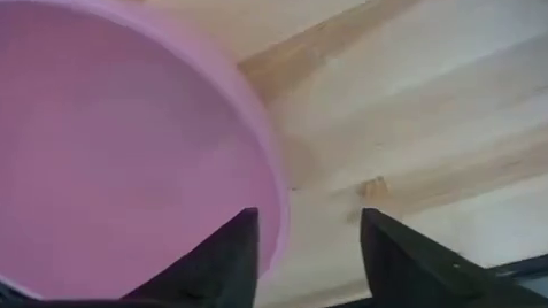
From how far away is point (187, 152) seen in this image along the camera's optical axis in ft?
0.691

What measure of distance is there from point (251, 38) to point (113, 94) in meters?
0.078

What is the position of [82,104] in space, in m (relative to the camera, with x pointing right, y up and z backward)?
(-0.100, 0.026, -0.193)

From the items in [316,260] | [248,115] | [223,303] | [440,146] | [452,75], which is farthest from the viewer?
[316,260]

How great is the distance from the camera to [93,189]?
0.686 feet

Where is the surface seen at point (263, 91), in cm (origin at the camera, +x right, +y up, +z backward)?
(-0.6, 3.4, -20.1)

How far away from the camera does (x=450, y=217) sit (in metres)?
0.238

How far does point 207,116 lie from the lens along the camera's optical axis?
19.8 centimetres

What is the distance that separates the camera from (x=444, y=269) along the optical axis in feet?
0.223

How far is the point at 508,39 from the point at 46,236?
25.4 centimetres

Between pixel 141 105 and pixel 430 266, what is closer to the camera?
pixel 430 266

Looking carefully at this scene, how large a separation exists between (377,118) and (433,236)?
0.101 m

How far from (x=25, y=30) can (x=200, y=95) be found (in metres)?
0.078

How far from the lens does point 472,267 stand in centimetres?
6.9

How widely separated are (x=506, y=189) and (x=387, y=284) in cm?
17.8

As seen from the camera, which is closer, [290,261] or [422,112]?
[422,112]

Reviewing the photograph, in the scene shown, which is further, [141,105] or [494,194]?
[494,194]

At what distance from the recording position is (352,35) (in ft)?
0.590

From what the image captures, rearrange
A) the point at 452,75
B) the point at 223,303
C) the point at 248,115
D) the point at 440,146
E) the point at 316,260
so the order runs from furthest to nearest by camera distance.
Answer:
1. the point at 316,260
2. the point at 440,146
3. the point at 452,75
4. the point at 248,115
5. the point at 223,303

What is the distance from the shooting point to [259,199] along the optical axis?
170mm

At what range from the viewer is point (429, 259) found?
0.073 metres

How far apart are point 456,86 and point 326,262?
0.152 metres

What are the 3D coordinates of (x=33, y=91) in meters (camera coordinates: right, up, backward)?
(-0.113, 0.030, -0.175)
